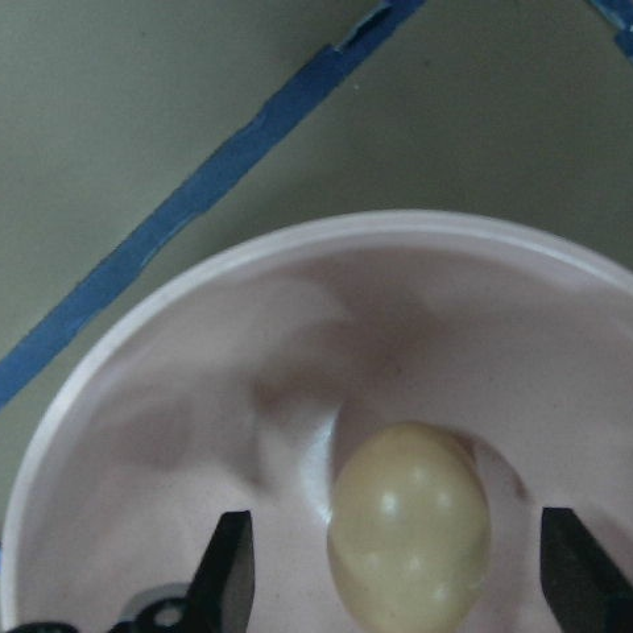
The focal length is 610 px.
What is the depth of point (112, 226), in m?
0.171
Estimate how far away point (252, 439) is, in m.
0.167
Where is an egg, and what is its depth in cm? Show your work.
Position in the image: (409, 528)
Edges: (329, 527), (489, 527)
Apparent size = 489 - 329 = 160 px
True size ≈ 4.2 cm
Depth = focal length × true size / apparent size = 610 × 4.2 / 160 = 16.0 cm
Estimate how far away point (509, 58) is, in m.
0.167
